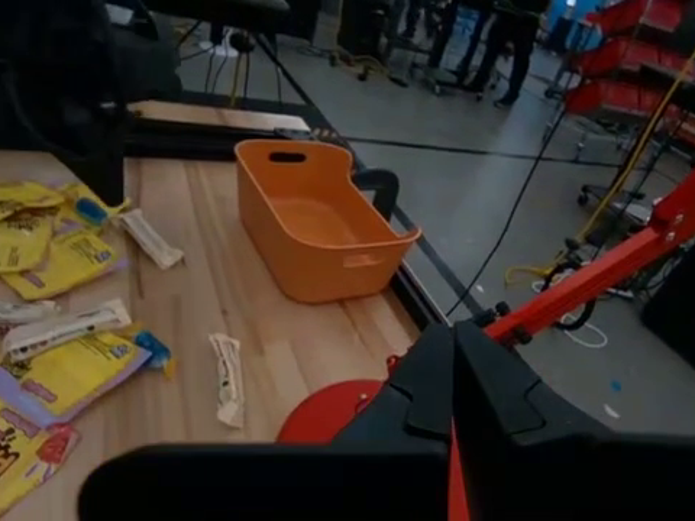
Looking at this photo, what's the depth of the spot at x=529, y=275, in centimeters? 225.0 centimeters
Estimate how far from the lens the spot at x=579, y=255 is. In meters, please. 2.217 meters
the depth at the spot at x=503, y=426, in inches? 2.4 inches
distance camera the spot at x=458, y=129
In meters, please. 3.852 meters
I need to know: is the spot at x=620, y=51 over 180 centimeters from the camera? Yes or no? yes
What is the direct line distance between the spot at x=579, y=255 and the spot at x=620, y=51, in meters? 2.121 meters
